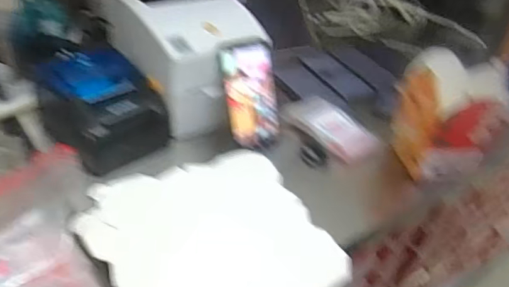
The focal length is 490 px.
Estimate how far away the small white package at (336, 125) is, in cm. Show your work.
Edge pixels: (291, 102), (368, 156)
Real size across the view: about 15.3 cm
Size in the image = sqrt((368 - 291)^2 + (156 - 102)^2) = 94 px
Depth = focal length * real size / size in the image = 490 * 15.3 / 94 = 79.8 cm
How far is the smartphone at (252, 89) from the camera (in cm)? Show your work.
Edge pixels: (242, 45), (260, 149)
Real size across the view: about 15.7 cm
Size in the image = sqrt((260 - 242)^2 + (149 - 45)^2) = 106 px
Depth = focal length * real size / size in the image = 490 * 15.7 / 106 = 72.6 cm
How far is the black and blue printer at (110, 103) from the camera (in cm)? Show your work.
Edge pixels: (74, 52), (126, 164)
Real size across the view: about 18.0 cm
Size in the image = sqrt((126 - 74)^2 + (164 - 52)^2) = 123 px
Depth = focal length * real size / size in the image = 490 * 18.0 / 123 = 71.7 cm
